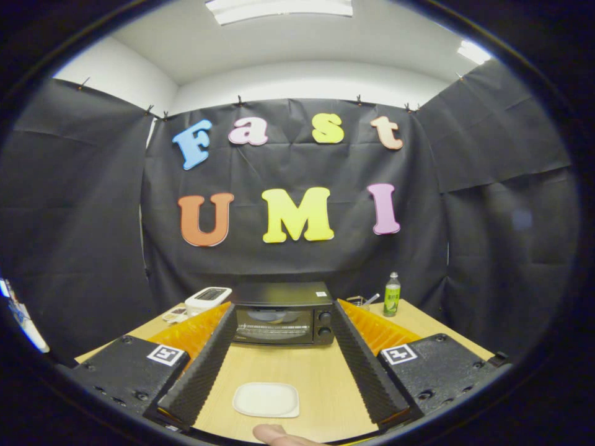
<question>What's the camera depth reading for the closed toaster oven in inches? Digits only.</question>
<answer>19.6</answer>
